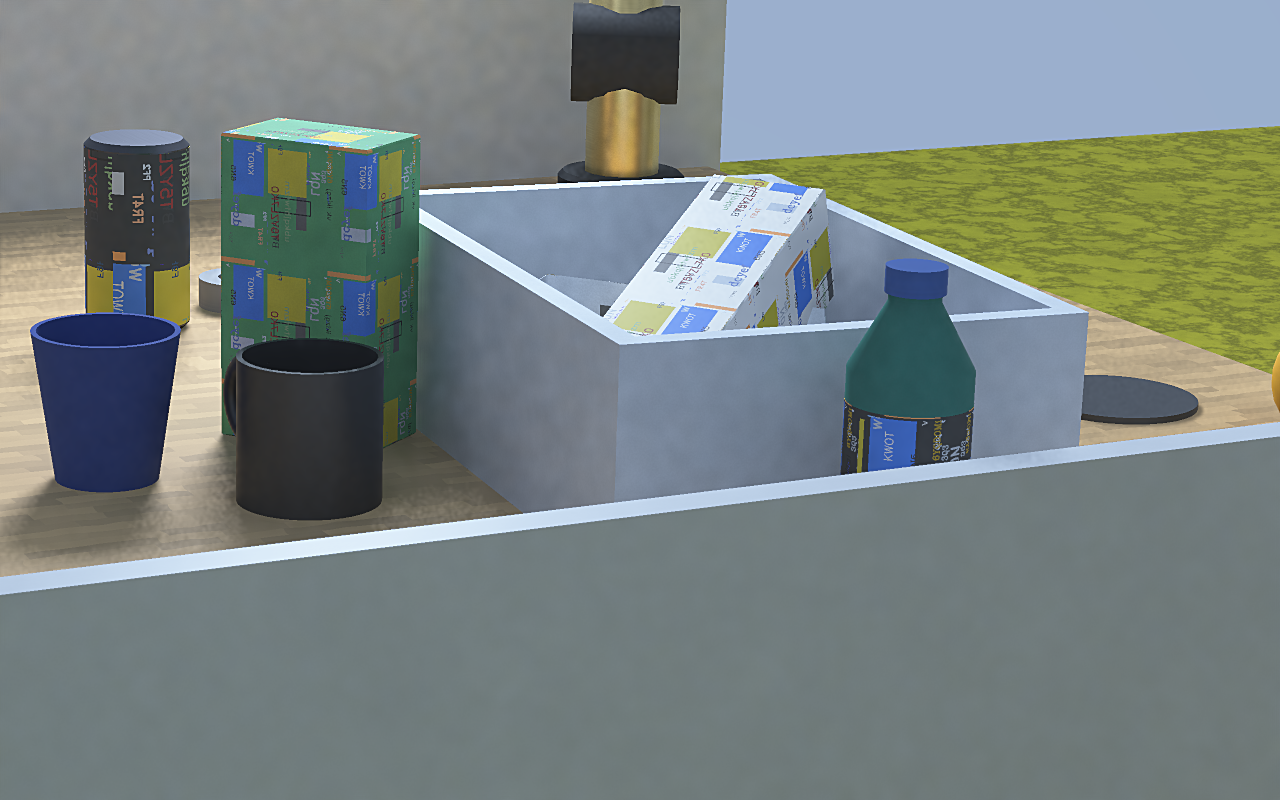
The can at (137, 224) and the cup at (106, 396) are 0.34 m apart.
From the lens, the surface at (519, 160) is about 2.50 m away.
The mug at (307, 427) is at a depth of 1.58 m.
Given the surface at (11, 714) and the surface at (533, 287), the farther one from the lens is the surface at (533, 287).
